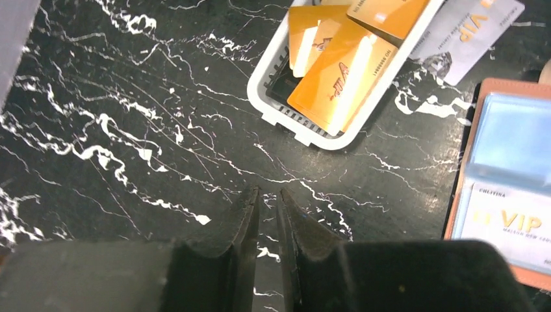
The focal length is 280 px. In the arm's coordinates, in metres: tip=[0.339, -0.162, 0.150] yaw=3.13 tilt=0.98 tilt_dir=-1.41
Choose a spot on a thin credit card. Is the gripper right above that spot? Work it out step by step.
Thin credit card: pixel (471, 22)
Going straight down, the gripper lands at: (301, 187)
Offset right in the image ≈ 0.154 m
Offset up in the image ≈ 0.146 m
Image right, in the arm's axes = (cos(yaw), sin(yaw)) = (cos(3.13), sin(3.13)) = (-1.000, 0.012)
Image up, in the arm's axes = (-sin(yaw), cos(yaw)) = (-0.012, -1.000)
Move = offset right × image right + offset up × image up = 0.154 × (-1.000, 0.012) + 0.146 × (-0.012, -1.000) = (-0.156, -0.144) m
Goal = tip + move = (0.339, -0.162) + (-0.156, -0.144) = (0.183, -0.306) m
Distance to move = √((-0.156)² + (-0.144)²) = 0.212 m
Lined up (within 0.02 m)? 0.212 ≥ 0.02, so no
